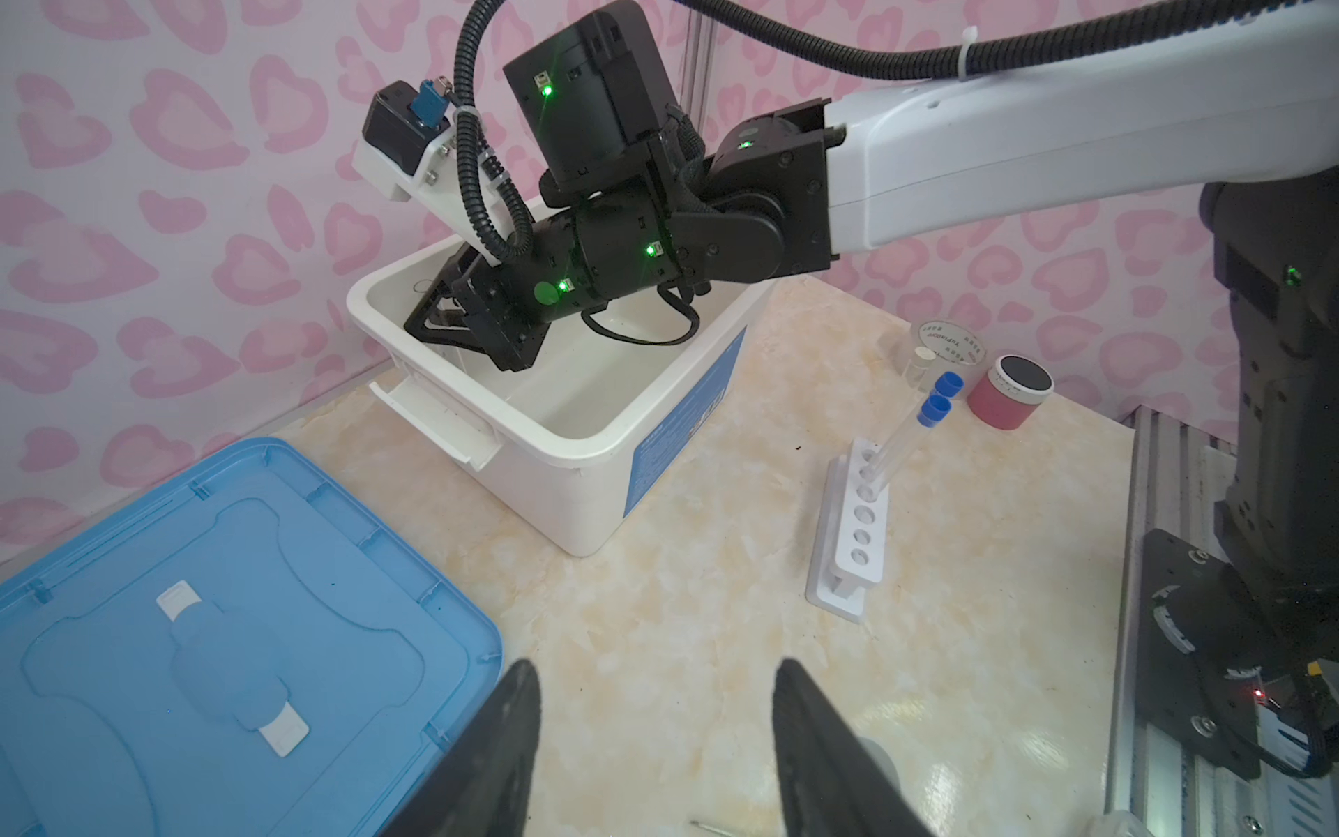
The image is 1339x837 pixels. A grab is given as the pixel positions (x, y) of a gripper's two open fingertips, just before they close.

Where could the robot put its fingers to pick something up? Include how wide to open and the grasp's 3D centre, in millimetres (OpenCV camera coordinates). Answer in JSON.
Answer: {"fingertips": [[891, 428], [943, 446]], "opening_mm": 37, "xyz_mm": [194, 14, 341]}

